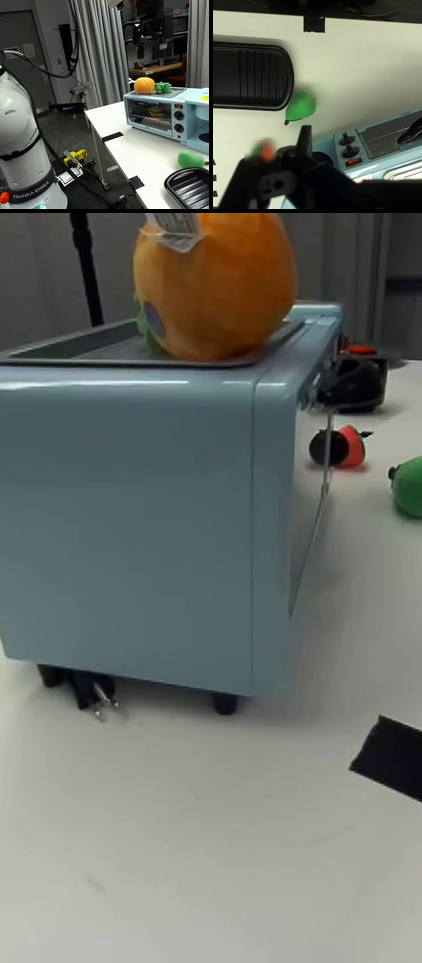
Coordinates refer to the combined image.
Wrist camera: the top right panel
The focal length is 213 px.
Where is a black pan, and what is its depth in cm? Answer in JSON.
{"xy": [218, 74], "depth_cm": 51.0}
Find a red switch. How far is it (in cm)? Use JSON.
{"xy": [353, 161], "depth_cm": 38.0}
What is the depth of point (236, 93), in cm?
52.0
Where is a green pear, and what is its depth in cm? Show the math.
Pixel: (301, 107)
Edges: (296, 120), (308, 93)
Apparent size = √((308 - 296)² + (120 - 93)²) = 30 px
True size ≈ 7.2 cm
Depth = focal length × true size / apparent size = 213 × 7.2 / 30 = 51.1 cm
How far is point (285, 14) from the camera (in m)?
0.492
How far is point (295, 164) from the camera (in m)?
0.108
